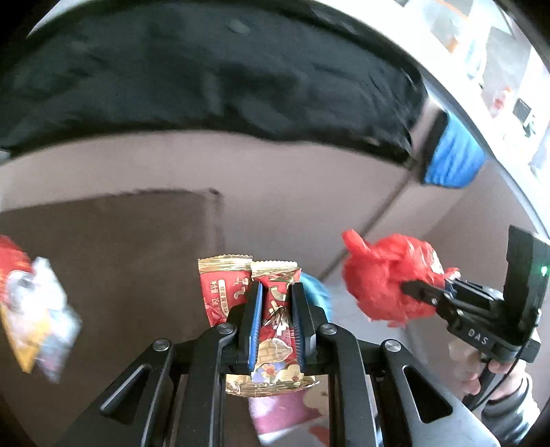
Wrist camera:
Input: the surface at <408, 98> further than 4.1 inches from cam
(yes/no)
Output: yes
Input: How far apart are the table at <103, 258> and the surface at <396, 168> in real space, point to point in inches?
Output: They're about 19.1 inches apart.
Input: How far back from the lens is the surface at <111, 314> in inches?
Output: Maybe 6.1 inches.
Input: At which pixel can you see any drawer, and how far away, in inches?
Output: I can't find the drawer in this picture.
